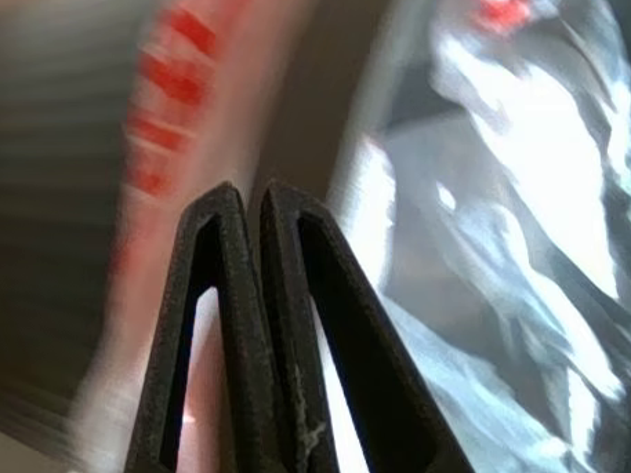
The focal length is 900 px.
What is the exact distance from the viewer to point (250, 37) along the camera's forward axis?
0.18 meters

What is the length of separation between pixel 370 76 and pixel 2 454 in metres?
0.36

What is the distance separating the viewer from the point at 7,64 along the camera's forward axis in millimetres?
297

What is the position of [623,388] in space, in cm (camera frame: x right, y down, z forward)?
(11.0, 5.6, 34.9)

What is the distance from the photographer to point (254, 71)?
17.4 centimetres

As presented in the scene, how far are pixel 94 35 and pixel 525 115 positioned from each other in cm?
15.4

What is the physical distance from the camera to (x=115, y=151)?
0.24 meters

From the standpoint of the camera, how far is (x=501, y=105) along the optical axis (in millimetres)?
330

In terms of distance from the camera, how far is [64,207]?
253 millimetres

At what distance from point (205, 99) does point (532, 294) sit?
0.20m

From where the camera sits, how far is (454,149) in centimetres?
33.1

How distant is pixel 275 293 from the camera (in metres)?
0.11

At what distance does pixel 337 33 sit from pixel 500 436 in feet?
0.67

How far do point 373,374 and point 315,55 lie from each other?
0.277 feet

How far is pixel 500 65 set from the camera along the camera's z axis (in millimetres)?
324

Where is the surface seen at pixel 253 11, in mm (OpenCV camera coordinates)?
(-13, -45, 181)

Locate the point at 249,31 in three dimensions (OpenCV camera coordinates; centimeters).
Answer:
(-1.4, -4.1, 17.9)
